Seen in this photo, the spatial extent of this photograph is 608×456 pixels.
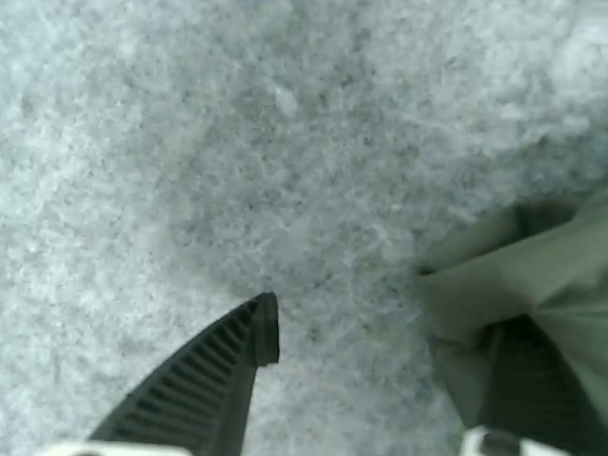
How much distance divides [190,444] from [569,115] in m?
0.111

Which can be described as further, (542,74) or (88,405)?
(88,405)

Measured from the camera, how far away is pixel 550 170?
11.4 centimetres

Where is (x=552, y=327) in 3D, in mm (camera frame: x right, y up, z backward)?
(60, -24, -110)

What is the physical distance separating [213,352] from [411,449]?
0.227 feet

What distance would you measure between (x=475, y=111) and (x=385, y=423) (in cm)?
8.8

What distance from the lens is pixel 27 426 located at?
139 mm

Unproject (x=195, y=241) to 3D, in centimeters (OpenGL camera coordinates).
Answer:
(-3.0, -0.4, -12.4)

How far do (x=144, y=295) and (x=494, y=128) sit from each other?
0.338 ft

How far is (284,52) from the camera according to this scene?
0.372ft

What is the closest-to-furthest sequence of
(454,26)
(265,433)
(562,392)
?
1. (562,392)
2. (454,26)
3. (265,433)

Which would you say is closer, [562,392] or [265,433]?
[562,392]

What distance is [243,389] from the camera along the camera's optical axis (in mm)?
101

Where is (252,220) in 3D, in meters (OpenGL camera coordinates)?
(-0.014, 0.002, -0.122)

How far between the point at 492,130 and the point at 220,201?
0.234 ft

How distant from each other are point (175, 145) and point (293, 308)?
0.177 ft

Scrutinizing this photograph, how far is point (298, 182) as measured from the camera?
0.119 meters

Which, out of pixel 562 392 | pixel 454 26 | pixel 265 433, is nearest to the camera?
pixel 562 392

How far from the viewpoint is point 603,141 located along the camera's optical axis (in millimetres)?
111

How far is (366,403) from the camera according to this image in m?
0.129

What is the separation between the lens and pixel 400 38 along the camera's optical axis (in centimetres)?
11.0

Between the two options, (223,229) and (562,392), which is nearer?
(562,392)

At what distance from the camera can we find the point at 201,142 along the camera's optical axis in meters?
0.119
